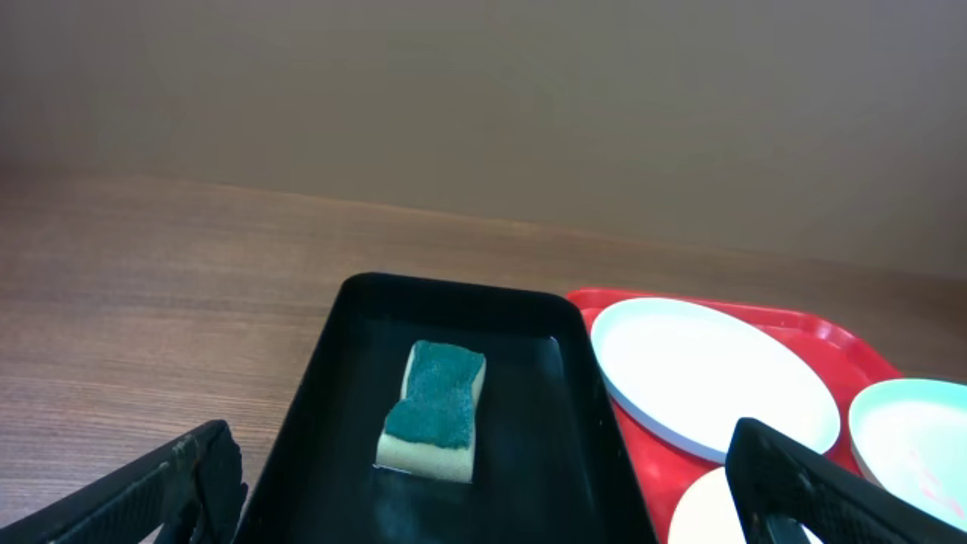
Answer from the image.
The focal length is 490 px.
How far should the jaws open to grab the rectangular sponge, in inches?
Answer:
1.8 in
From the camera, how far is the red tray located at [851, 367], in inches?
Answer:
17.7 in
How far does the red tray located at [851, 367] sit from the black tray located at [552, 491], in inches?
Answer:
13.6 in
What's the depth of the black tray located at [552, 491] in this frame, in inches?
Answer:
11.2 in
